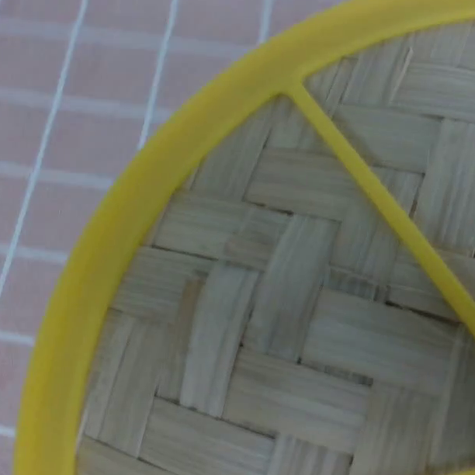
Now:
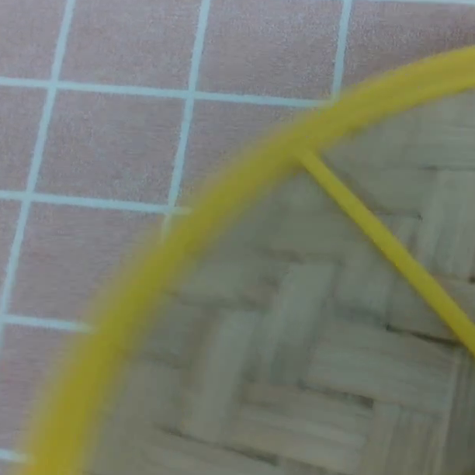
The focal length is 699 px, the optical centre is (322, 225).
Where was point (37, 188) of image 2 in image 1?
hidden
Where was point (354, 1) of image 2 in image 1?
hidden
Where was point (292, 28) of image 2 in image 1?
hidden
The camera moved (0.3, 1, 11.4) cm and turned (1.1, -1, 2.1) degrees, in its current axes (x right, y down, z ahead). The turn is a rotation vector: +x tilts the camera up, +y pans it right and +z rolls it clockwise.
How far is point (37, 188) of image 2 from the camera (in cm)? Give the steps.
Same point in image 1: hidden, so can't triangulate
Estimated depth ≈ 24.8 cm
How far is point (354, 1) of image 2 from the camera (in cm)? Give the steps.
Same point in image 1: hidden, so can't triangulate
Estimated depth ≈ 25.3 cm
